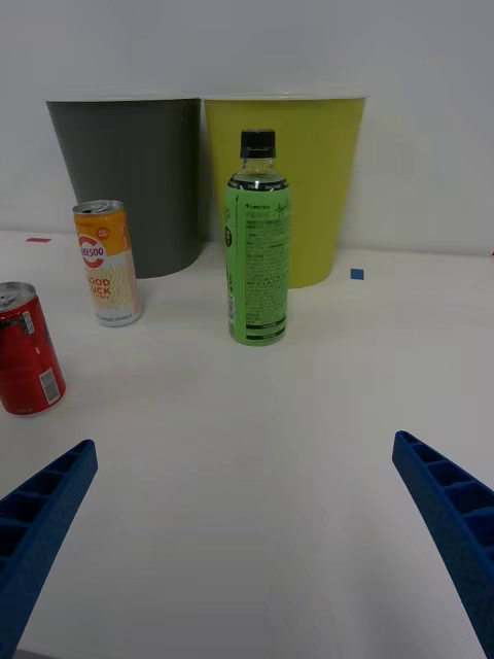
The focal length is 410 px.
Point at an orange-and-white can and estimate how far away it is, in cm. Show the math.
Location: (102, 232)
Edge pixels: (97, 201), (118, 326)
Size in the image = √((118 − 97)² + (326 − 201)²) = 127 px
Physical size ≈ 13.9 cm
Distance = focal length × physical size / size in the image = 410 × 13.9 / 127 = 44.9 cm
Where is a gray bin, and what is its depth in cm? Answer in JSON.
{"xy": [151, 159], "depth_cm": 49.3}
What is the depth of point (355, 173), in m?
0.62
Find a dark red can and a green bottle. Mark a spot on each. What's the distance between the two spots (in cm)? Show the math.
Dark red can: at (30, 372), depth ≈ 32.4 cm
Green bottle: at (256, 204), depth ≈ 35.3 cm
Offset across the image ≈ 23.3 cm
Depth offset = 35.3 − 32.4 = 2.9 cm
Distance = √(offset across the image² + depth offset²) = √(23.3² + 2.9²) = 23.5 cm
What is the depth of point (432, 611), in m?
0.22
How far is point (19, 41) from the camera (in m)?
0.60
